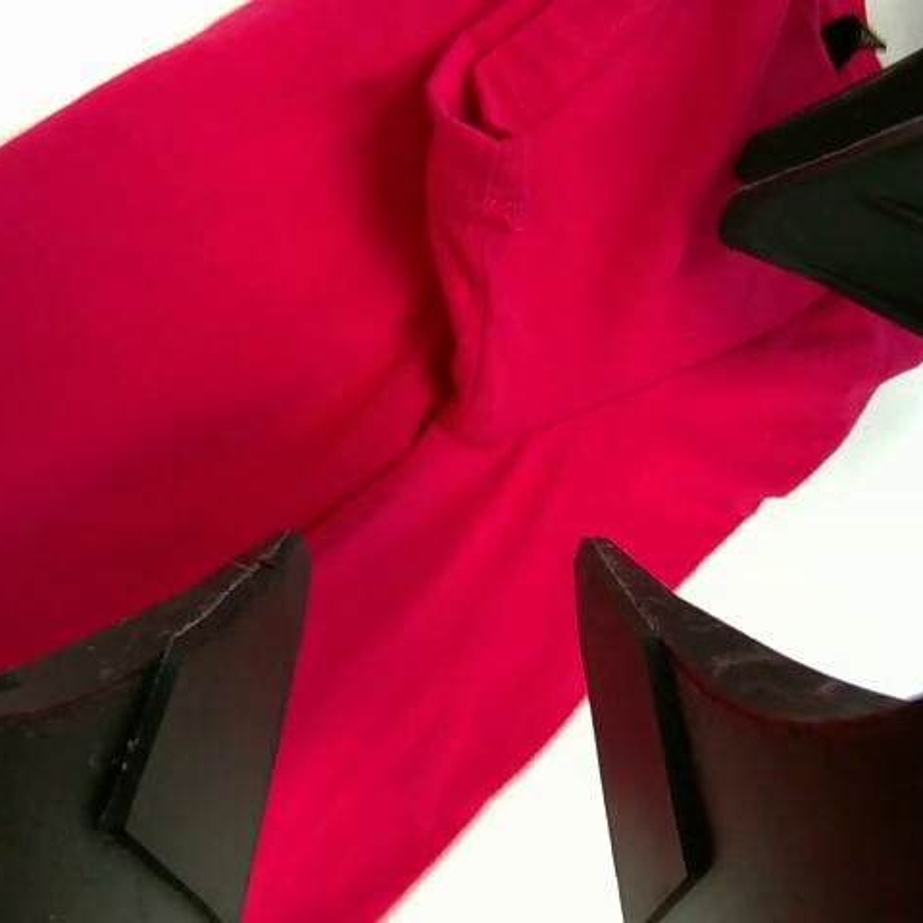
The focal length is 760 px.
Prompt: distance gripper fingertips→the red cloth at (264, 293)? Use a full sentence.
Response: Right now, the red cloth is 7.0 centimeters from the gripper tips.

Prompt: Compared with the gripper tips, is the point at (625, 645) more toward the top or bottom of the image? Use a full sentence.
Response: The point at (625, 645) is nearer the bottom of the image than the gripper tips.

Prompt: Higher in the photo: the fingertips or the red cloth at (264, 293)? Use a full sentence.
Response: In the photo, the red cloth at (264, 293) appears higher than the fingertips.

